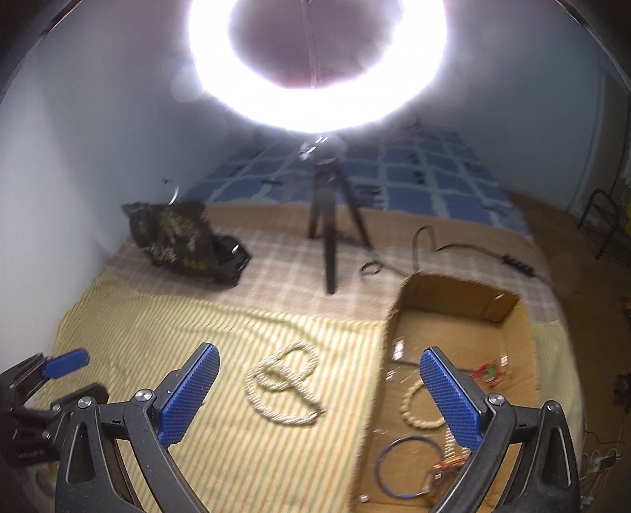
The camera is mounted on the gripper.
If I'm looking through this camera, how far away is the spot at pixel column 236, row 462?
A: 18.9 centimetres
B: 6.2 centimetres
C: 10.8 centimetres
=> A
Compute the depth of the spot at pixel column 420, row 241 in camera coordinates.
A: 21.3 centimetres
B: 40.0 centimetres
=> B
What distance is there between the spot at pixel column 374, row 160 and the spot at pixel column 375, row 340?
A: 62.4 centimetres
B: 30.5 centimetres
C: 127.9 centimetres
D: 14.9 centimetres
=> A
